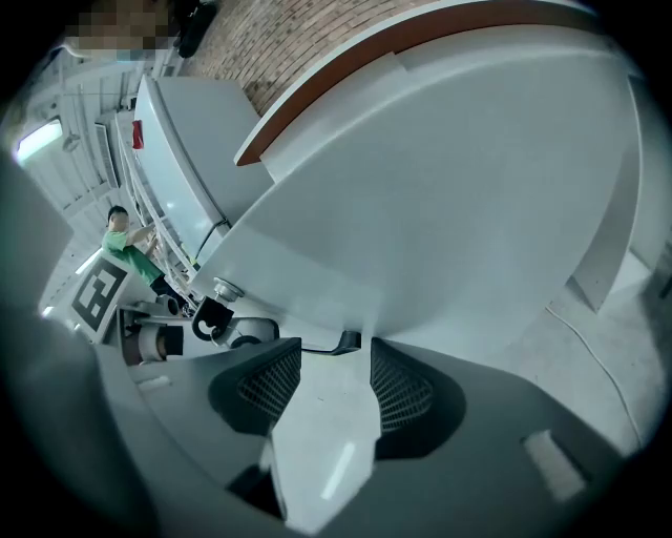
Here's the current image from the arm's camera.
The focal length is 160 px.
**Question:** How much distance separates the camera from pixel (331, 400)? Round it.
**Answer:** Its depth is about 47 cm.

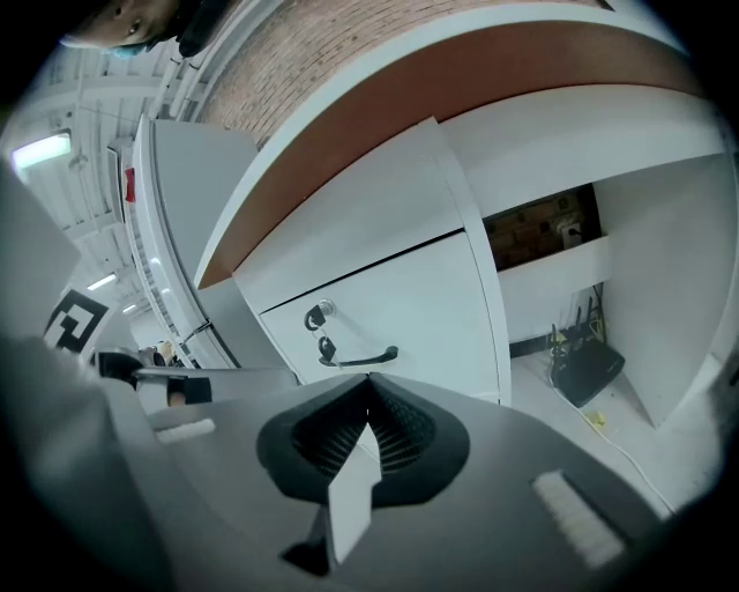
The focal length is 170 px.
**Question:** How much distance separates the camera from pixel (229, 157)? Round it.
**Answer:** Its depth is about 51 cm.

